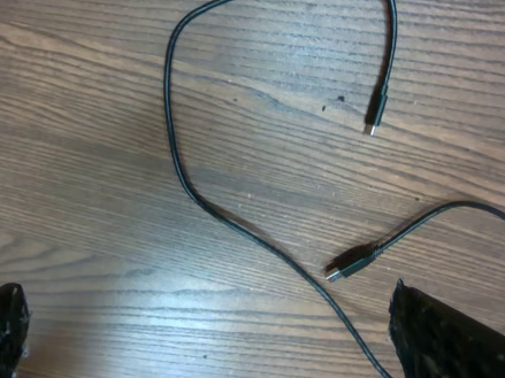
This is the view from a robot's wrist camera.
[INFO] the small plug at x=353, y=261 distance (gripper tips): 23.0 centimetres
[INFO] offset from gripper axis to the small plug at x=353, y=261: right 11.1 centimetres, down 12.0 centimetres
